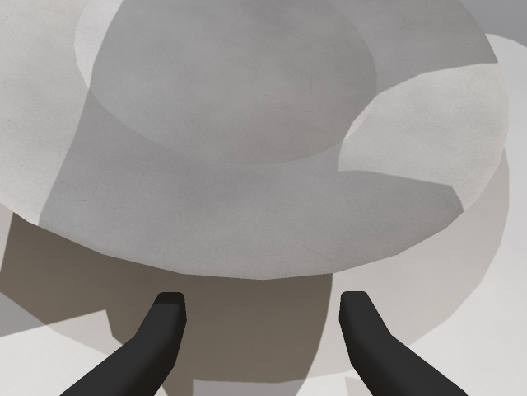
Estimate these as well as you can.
find the forward offset of the spot at pixel (382, 7) from the fingertips along the gripper's pointing direction
(in centimeters) Round it. Digits only.
Answer: 14
How far do the fingertips need to slide left or right to match up with the spot at pixel (382, 7)? (in centimeters) Round it.
Answer: right by 6
What tool-frame translation puts the tip on the spot at pixel (80, 284)? (in centimeters) Round it.
Answer: left by 5, up by 0, forward by 1
In the wrist view, how should the gripper be shifted to sit in line with the plate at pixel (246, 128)? (in centimeters) Round it.
Answer: left by 1, up by 4
Is the gripper going to be short of the plate even after moving 20 cm in the direction it points?
Answer: Nope.
